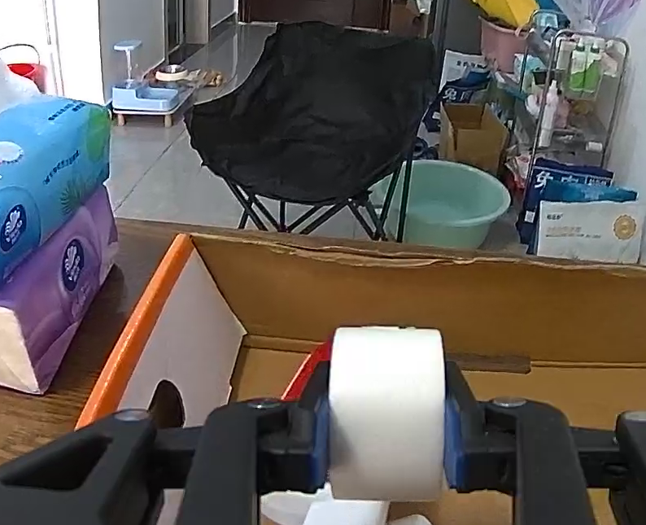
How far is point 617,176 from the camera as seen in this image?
1.704 m

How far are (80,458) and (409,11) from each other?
4.166 m

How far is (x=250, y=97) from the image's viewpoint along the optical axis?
1.515 m

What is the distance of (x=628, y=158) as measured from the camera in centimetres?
162.9

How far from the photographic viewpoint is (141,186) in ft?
7.128

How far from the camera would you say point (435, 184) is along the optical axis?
73.65 inches

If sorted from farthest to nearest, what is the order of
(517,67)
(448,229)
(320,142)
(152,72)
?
(152,72) → (517,67) → (448,229) → (320,142)

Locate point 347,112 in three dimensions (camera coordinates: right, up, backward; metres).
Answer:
(0.060, 0.378, -1.513)

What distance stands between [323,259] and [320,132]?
4.103 ft

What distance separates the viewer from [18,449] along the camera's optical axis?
0.876ft

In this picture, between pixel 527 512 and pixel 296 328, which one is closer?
pixel 527 512

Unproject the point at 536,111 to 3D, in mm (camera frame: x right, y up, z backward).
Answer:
(680, 484, -1828)

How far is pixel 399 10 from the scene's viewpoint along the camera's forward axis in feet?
12.879

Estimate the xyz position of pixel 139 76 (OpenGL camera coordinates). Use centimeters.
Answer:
(-90.1, 88.1, -275.6)

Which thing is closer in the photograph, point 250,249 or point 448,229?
point 250,249

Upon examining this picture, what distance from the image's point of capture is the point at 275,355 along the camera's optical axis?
33.4 centimetres

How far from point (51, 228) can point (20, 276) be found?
0.036 meters

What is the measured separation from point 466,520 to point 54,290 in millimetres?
238

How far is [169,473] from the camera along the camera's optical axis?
0.095 metres

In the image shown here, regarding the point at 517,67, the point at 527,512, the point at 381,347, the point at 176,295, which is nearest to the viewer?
the point at 527,512

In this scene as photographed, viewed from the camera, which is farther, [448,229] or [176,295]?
[448,229]

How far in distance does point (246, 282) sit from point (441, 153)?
1.995m

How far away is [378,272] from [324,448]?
20.4cm
